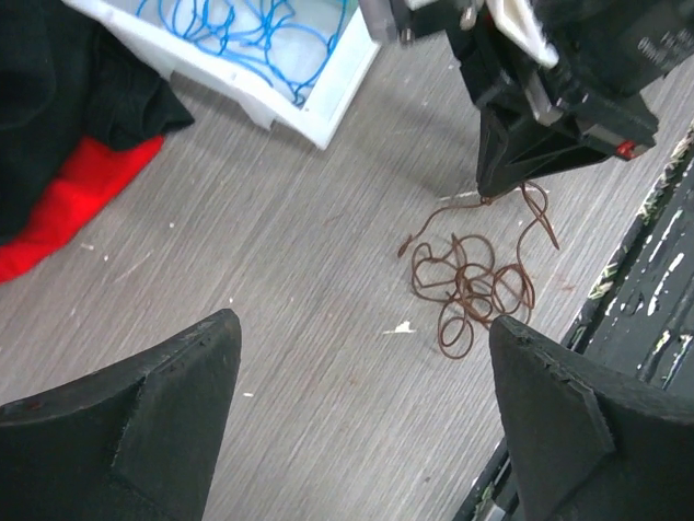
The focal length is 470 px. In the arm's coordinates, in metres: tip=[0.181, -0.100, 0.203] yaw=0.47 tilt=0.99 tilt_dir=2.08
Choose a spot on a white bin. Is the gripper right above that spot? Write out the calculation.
White bin: at (166, 51)
Where the gripper would land: (386, 322)
Gap right in the picture ≈ -0.130 m
Gap up in the picture ≈ 0.165 m
Picture right, in the arm's axes = (cos(yaw), sin(yaw)) = (cos(0.47), sin(0.47)) = (0.892, 0.453)
Picture up, in the arm's axes = (-sin(yaw), cos(yaw)) = (-0.453, 0.892)
Move = gap right · picture right + gap up · picture up = -0.130 · (0.892, 0.453) + 0.165 · (-0.453, 0.892) = (-0.191, 0.088) m
Target = tip + move = (0.181, -0.100) + (-0.191, 0.088) = (-0.010, -0.012) m
Length of the move = √((-0.191)² + 0.088²) = 0.210 m
Lined up (within 0.02 m)? 0.210 ≥ 0.02, so no
